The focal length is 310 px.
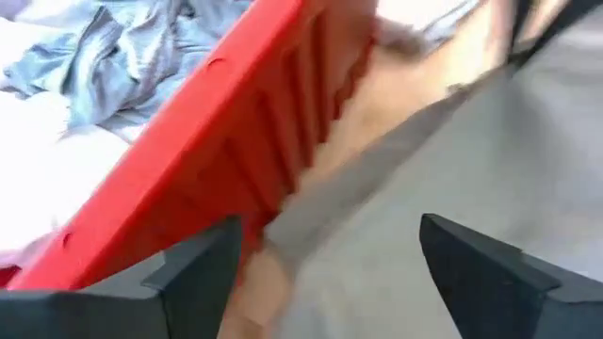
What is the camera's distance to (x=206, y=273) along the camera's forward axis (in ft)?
0.25

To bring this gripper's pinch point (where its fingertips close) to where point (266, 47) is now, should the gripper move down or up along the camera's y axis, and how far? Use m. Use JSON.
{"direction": "up", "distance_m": 0.073}

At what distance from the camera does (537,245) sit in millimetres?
227

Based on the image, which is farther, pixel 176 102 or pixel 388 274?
pixel 388 274

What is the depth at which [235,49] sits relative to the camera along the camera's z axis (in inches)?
5.12

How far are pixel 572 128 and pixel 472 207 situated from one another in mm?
117

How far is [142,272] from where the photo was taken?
6.4 centimetres

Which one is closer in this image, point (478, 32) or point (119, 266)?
point (119, 266)

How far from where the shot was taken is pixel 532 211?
0.24 metres

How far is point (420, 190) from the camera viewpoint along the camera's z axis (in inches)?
10.64

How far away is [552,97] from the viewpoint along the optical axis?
28.3 centimetres

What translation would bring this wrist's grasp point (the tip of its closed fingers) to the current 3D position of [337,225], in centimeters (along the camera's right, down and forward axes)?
(2.0, 2.8, 16.3)

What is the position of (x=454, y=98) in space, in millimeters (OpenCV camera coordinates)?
(154, -76, 309)

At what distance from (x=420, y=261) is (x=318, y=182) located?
11.5 cm

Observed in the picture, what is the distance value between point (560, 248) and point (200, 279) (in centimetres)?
26.3

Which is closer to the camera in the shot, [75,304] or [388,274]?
[75,304]

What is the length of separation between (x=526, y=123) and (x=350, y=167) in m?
0.16

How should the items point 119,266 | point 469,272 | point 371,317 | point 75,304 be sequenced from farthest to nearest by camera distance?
1. point 371,317
2. point 119,266
3. point 469,272
4. point 75,304

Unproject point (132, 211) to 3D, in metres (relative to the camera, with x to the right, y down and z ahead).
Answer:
(-0.059, 0.013, 0.103)

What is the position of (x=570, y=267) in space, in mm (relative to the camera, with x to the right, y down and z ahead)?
(191, 68, 216)

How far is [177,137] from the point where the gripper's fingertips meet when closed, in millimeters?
66

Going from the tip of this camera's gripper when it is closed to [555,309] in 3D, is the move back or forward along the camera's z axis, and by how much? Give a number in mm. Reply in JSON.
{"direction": "back", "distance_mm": 54}

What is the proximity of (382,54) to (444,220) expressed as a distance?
31.4 cm

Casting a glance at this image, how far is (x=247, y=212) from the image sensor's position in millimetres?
203

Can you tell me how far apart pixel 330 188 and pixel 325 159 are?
0.03 metres

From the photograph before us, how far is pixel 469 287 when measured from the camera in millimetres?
79

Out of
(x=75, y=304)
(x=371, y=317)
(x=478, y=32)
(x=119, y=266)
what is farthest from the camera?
(x=478, y=32)
